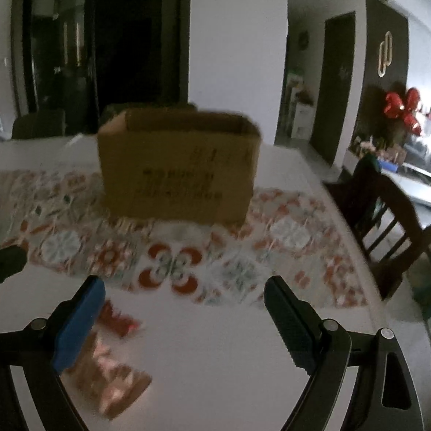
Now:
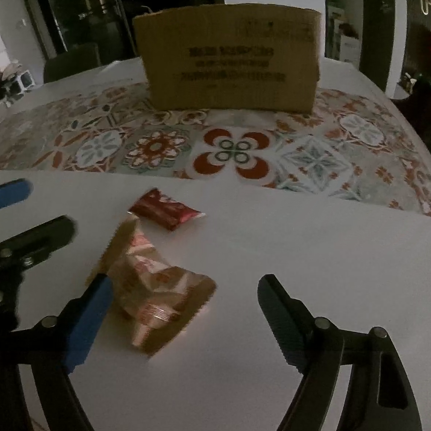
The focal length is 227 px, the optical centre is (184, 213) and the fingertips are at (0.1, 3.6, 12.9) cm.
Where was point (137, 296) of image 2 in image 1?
[101, 385]
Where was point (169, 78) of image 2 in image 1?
[123, 192]
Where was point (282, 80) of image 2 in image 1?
[220, 199]
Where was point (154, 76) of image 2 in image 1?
[109, 189]
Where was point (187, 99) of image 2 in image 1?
[137, 210]
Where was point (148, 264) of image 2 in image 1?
[107, 362]
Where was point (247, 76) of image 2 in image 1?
[189, 196]
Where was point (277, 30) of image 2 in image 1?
[219, 157]
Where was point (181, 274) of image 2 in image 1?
[129, 370]
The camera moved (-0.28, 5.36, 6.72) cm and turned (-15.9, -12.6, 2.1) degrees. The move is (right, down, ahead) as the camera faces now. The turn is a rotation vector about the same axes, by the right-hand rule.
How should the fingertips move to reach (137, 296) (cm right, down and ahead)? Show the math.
In image 1: (101, 385)
Lens distortion: too large to triangulate
Depth ≈ 12.0 cm
Right of the camera ≈ -2.7 cm
Down from the camera ≈ 4.7 cm
Offset = (right, down, depth) - fingertips = (-2.7, 4.7, 12.0) - (0.1, 3.6, 12.9) = (-2.8, 1.1, -0.9) cm
Between the fingers? maybe
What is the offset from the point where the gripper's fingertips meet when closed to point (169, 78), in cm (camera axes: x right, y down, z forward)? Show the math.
In image 1: (123, 192)
Lens distortion: too large to triangulate
Depth ≈ 26.0 cm
Right of the camera ≈ -2.0 cm
Down from the camera ≈ -17.8 cm
Offset = (right, down, depth) - fingertips = (-2.0, -17.8, 26.0) - (0.1, 3.6, 12.9) = (-2.1, -21.4, 13.1) cm
Between the fingers? no
